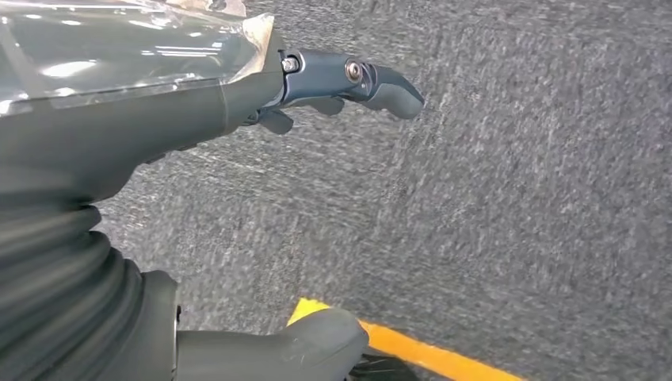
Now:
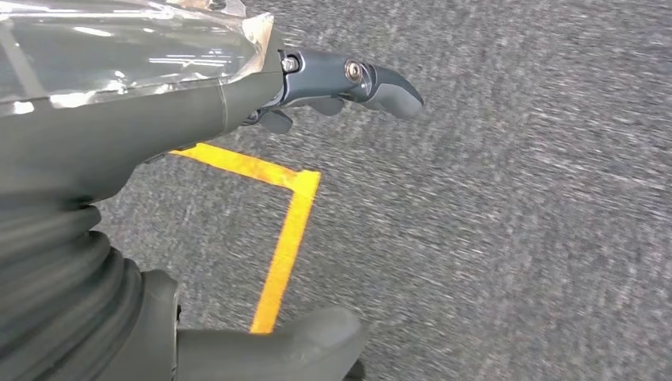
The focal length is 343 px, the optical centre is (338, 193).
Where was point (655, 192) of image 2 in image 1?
out of view
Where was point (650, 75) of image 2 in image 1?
out of view
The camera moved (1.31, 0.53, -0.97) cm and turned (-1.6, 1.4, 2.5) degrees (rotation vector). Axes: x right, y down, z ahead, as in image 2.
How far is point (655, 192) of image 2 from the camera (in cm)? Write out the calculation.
Same point in image 1: out of view, so can't triangulate
Depth by eye ≈ 39.8 cm
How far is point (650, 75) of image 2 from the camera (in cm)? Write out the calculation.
Same point in image 1: out of view, so can't triangulate
Depth by eye ≈ 39.6 cm
